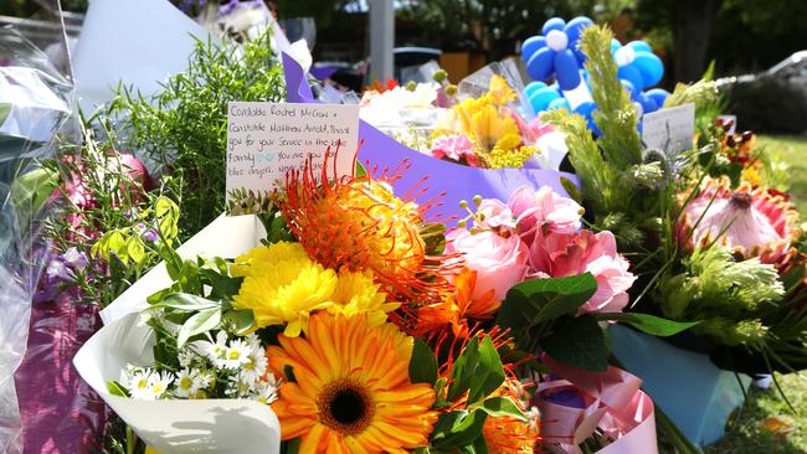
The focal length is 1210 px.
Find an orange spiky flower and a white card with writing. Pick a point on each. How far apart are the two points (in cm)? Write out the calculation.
Orange spiky flower: at (369, 231), depth ≈ 77.3 cm
White card with writing: at (286, 142), depth ≈ 83.4 cm
Difference across the image ≈ 8.5 cm
Depth difference = 83.4 - 77.3 = 6.1 cm
Distance = sqrt(difference across the image^2 + depth difference^2) = sqrt(8.5^2 + 6.1^2) = 10.5 cm
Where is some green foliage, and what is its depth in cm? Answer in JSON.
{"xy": [613, 155], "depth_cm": 111.7}
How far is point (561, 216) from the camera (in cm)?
88.3
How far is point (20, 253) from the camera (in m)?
0.821
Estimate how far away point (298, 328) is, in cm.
72.9
